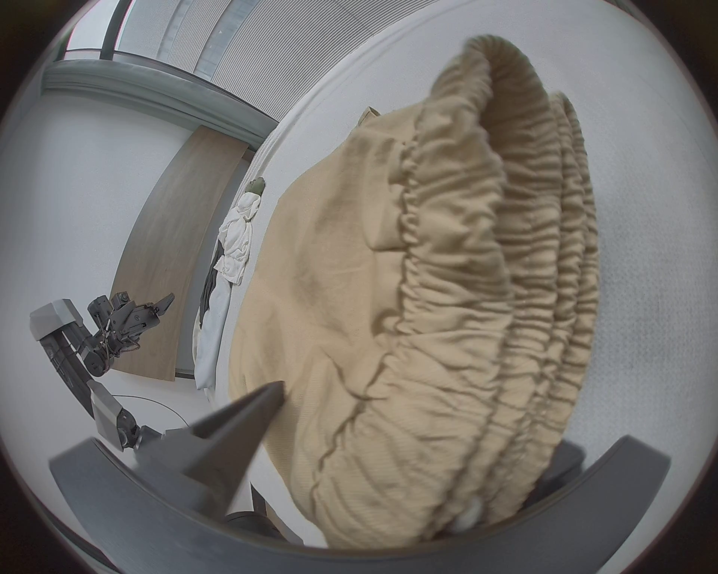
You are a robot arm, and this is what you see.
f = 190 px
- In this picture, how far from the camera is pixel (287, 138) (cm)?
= 44.2
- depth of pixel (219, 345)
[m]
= 0.383
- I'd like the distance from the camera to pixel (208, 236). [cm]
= 86.3
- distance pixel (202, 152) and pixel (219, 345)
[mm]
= 1249
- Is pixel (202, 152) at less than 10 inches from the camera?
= No.
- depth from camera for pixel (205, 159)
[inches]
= 33.6
